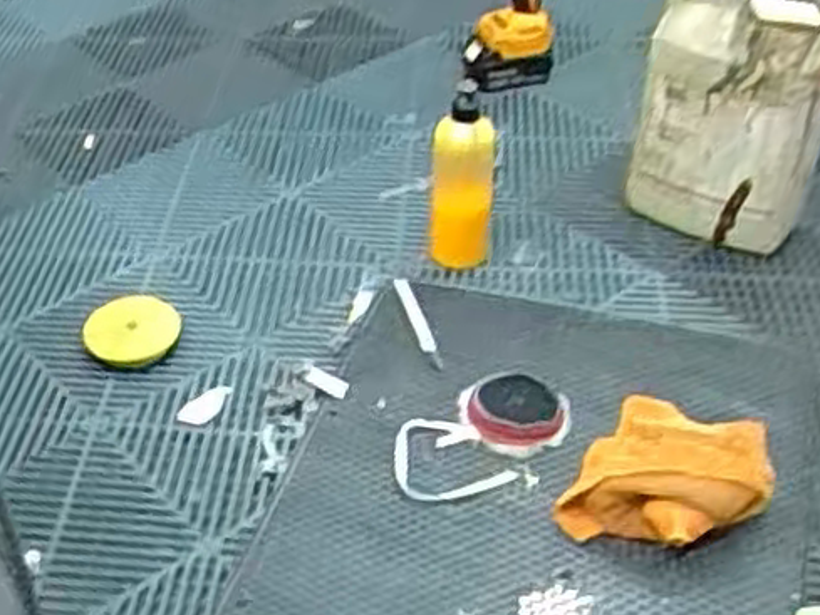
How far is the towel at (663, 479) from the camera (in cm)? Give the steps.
Endpoints: (556, 498), (772, 497)
Actual span ≈ 17.7 cm
Span in pixels = √((772 - 556)² + (498 - 497)²) = 216 px
Focal length ≈ 1190 px
Distance from the camera = focal length × actual span / span in pixels = 1190 × 17.7 / 216 = 97.5 cm
